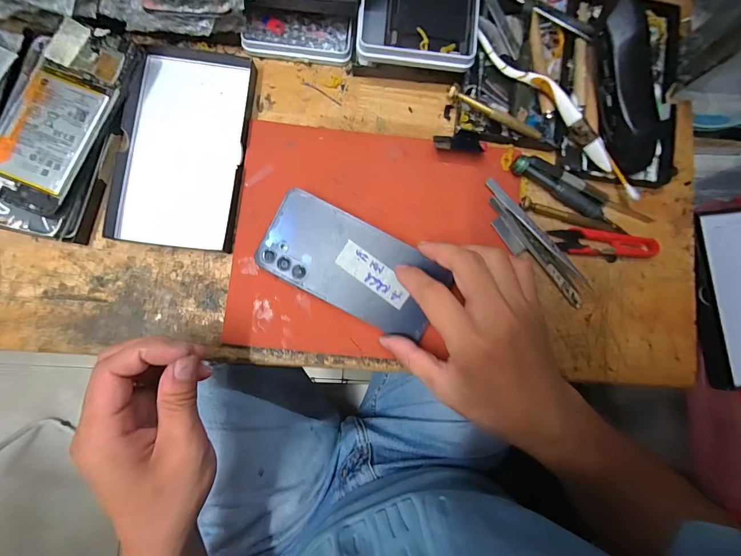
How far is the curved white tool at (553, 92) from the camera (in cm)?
29.6
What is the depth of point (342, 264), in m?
0.274
